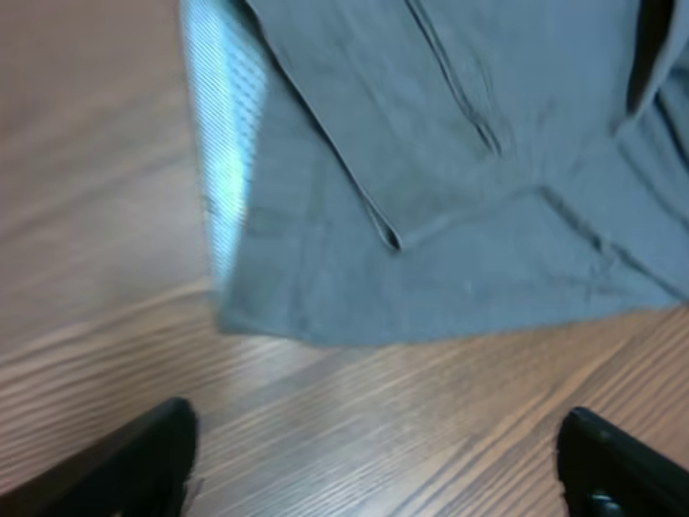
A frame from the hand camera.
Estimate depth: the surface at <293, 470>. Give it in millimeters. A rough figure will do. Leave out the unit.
277
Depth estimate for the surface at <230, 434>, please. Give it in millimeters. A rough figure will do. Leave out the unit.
271
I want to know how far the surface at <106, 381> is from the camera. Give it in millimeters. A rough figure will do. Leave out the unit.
259
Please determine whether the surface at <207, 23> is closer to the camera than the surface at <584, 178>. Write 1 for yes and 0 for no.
1
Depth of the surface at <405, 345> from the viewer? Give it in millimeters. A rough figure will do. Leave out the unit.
303
